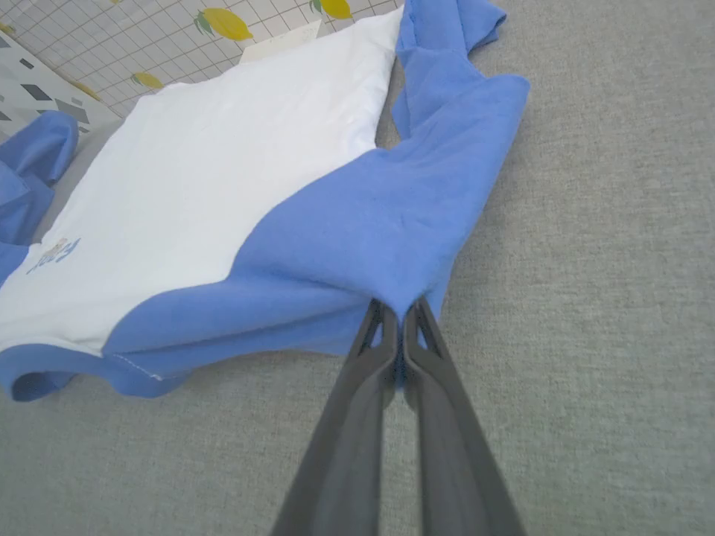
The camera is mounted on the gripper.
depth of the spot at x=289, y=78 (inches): 12
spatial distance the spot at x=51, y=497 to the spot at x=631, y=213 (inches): 14
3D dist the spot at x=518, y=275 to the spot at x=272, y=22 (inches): 35
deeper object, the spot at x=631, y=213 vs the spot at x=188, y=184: spot at x=188, y=184
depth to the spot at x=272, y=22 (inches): 32
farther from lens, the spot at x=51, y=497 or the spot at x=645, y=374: spot at x=51, y=497
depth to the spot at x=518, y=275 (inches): 6
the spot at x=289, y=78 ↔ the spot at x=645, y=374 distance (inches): 12
